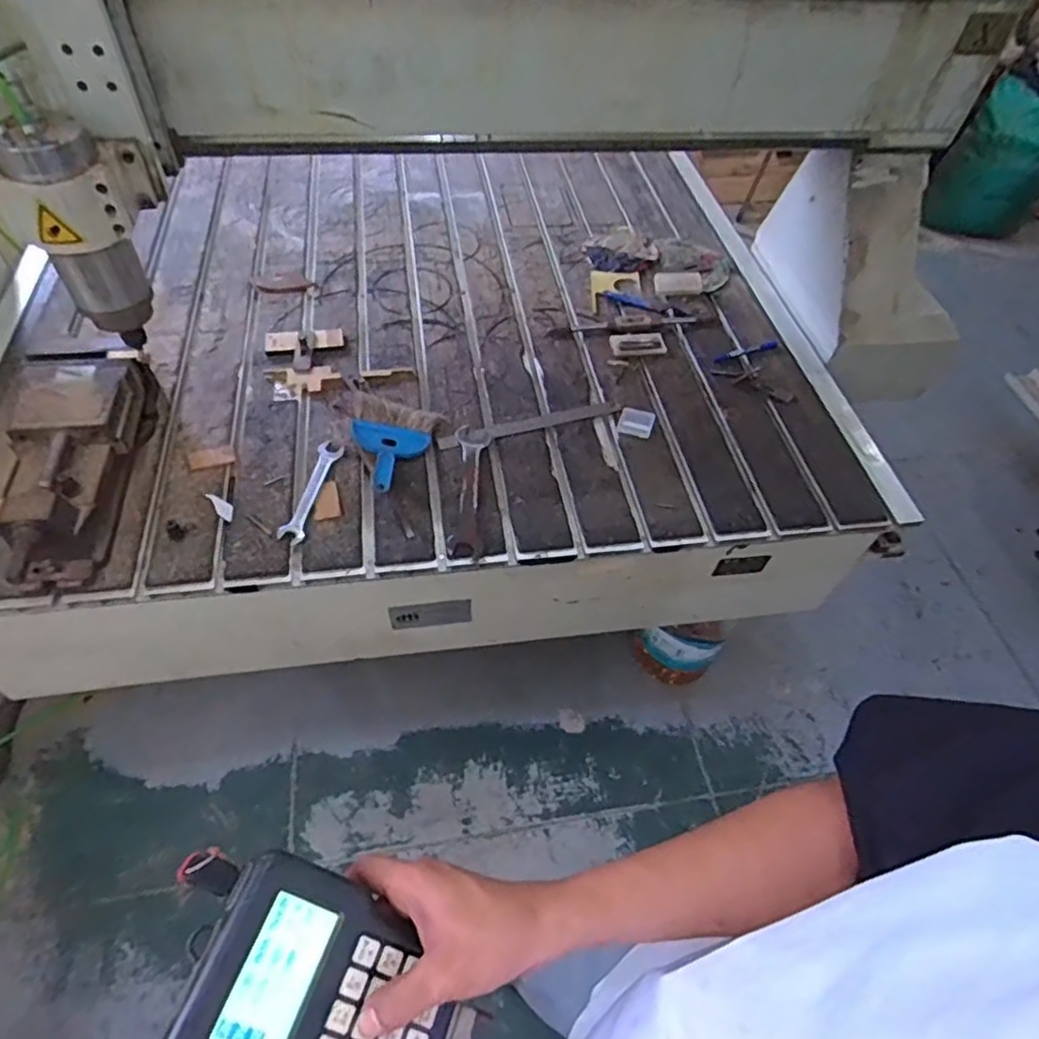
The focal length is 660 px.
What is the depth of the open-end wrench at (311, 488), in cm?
97.5
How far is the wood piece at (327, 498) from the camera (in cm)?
96.7
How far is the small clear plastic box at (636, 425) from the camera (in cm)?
110.3
